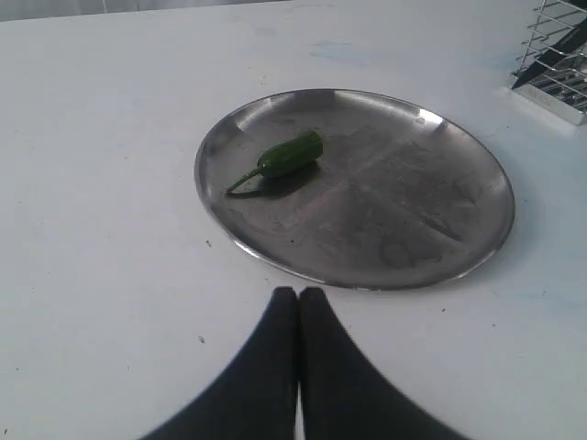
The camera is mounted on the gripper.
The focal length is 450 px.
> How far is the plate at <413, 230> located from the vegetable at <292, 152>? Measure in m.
The Euclidean distance from the plate at <413, 230> to the vegetable at <292, 152> measures 0.113 metres.
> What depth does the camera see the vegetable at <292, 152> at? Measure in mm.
The vegetable at <292, 152> sits 365 millimetres from the camera.
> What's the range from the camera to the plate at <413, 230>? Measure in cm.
Along the camera's viewing axis, the plate at <413, 230> is 33.4 centimetres out.
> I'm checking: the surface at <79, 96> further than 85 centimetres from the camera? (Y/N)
N
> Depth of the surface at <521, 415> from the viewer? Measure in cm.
The range from the camera to the surface at <521, 415> is 23.3 centimetres.
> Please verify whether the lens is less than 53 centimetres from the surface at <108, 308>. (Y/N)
Y
